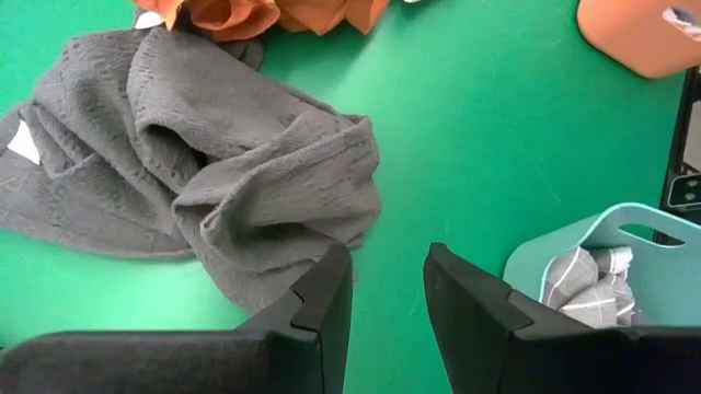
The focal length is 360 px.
The side-to-side move that centers the gripper on the dark grey towel at (219, 164) is 104 mm to the left.
Depth-wise, along the approach, the dark grey towel at (219, 164) lies in front of the fingers by 144 mm.
